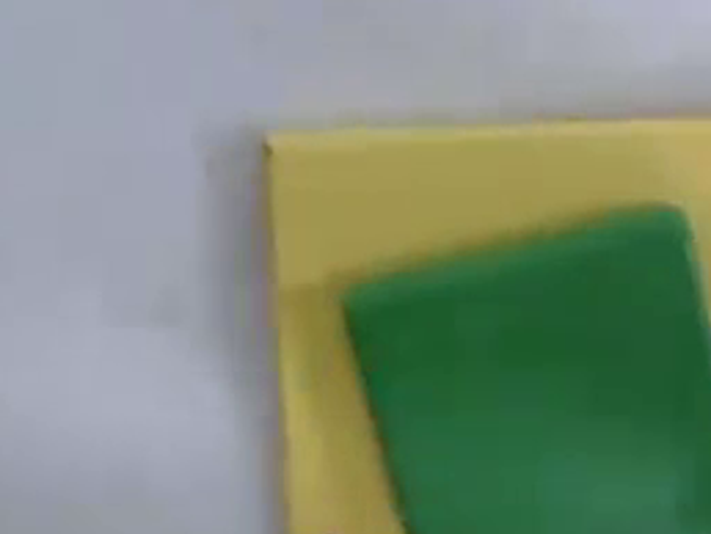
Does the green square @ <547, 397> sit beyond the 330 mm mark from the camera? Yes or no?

no

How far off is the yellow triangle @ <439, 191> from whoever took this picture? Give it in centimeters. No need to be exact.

14 cm

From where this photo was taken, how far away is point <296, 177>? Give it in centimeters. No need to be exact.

14 cm

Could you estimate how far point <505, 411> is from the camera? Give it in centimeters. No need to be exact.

14 cm

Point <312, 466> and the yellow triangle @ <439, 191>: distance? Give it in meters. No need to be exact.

0.04 m

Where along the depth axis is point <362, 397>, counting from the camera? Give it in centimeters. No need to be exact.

14 cm

